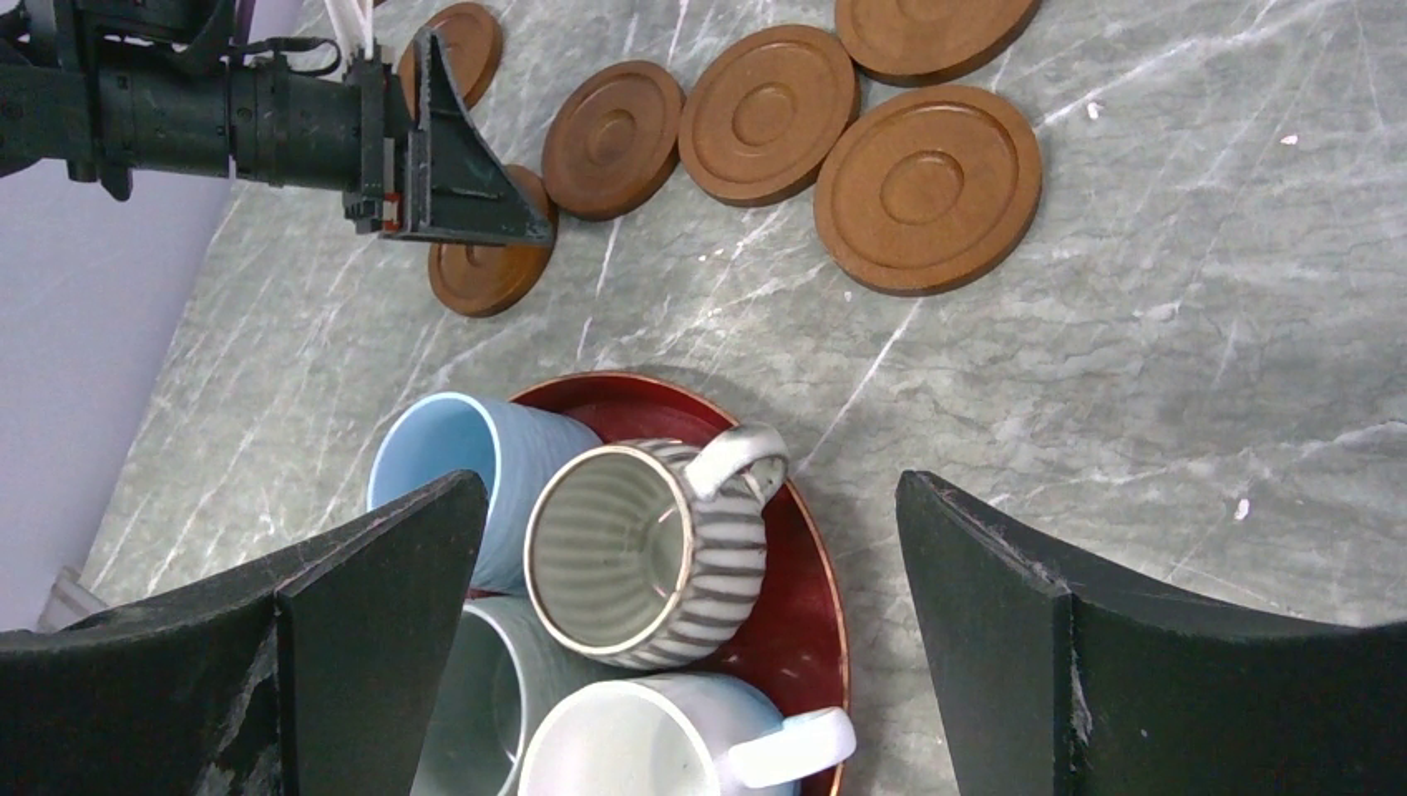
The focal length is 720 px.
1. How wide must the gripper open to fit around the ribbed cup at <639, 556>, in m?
Probably around 0.11m.
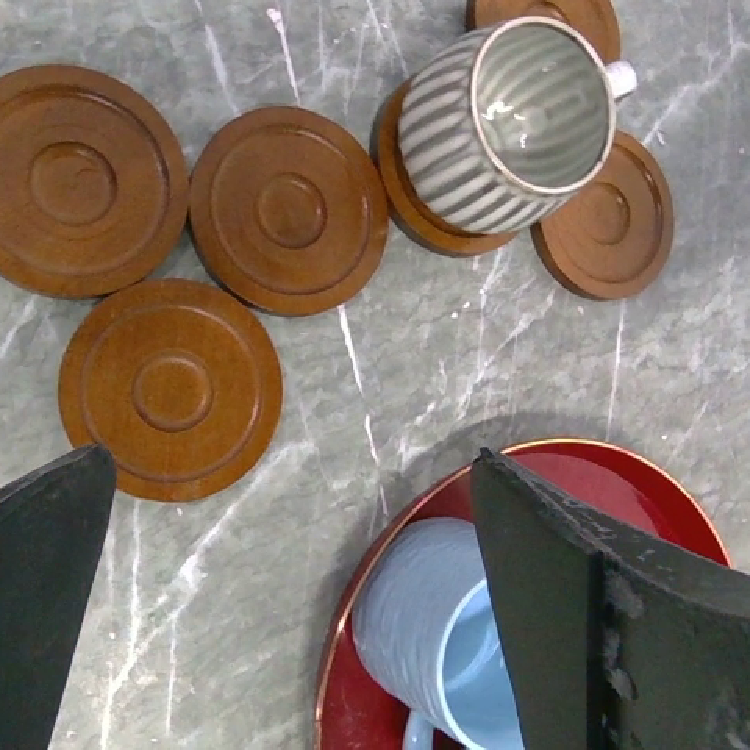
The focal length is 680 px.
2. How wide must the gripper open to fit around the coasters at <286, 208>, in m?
Probably around 0.11m.
